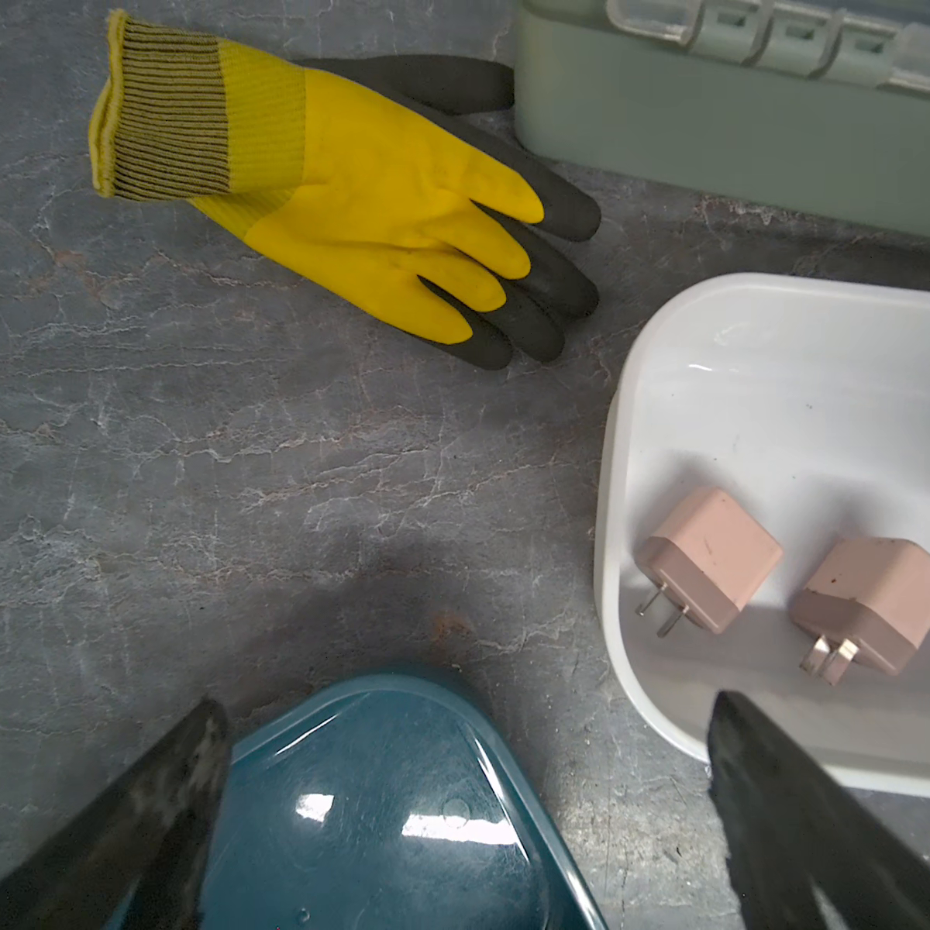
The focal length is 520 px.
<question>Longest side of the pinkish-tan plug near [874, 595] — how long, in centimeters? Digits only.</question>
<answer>6.3</answer>
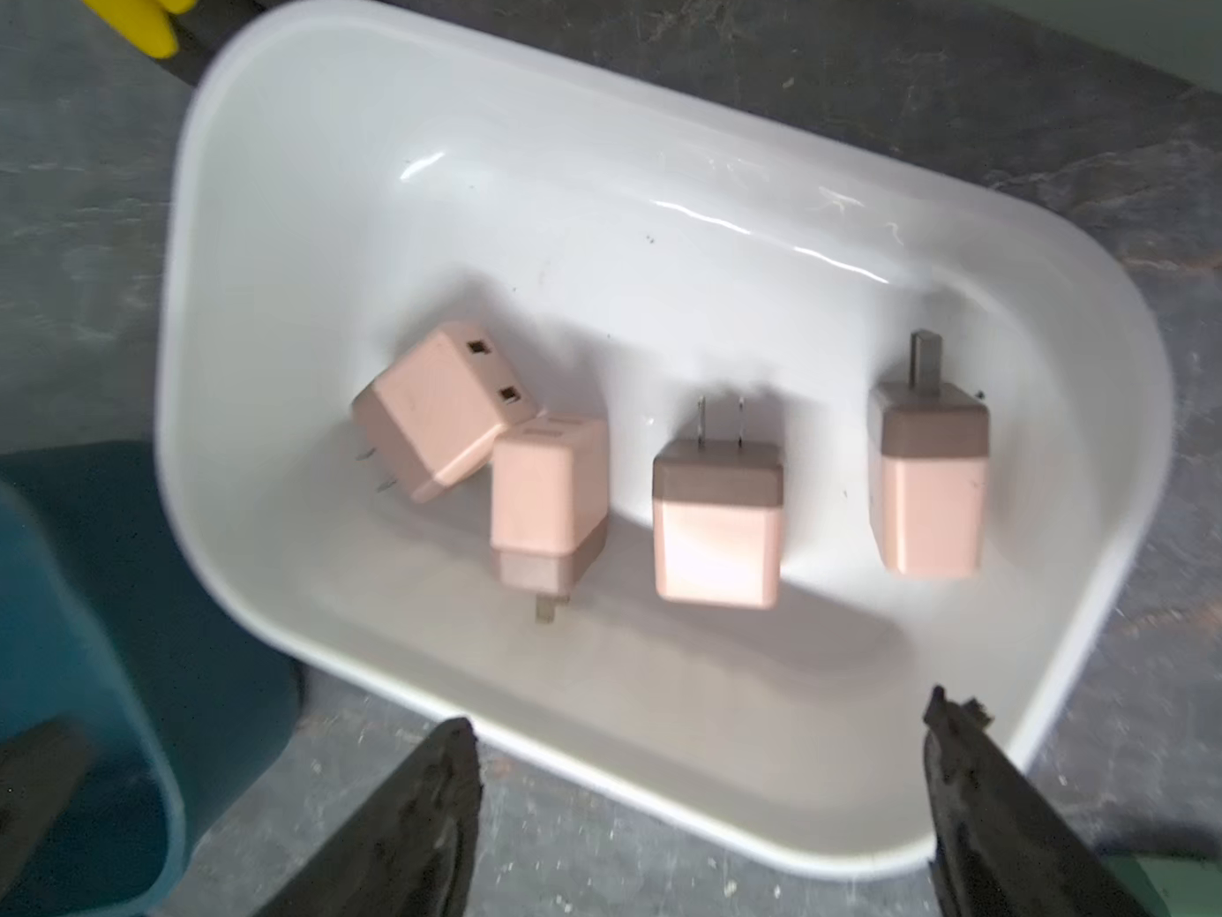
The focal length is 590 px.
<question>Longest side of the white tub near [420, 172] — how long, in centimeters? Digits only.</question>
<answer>25.4</answer>
